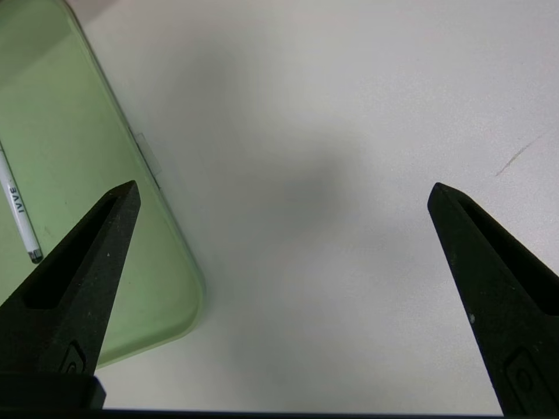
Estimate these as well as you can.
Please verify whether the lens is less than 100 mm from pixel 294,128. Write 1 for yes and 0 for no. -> 0
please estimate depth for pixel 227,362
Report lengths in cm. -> 26.7
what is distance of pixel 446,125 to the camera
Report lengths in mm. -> 219
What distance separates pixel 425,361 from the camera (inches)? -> 9.4
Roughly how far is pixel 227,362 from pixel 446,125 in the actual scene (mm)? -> 209
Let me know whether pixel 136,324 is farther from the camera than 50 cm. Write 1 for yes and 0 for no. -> 0
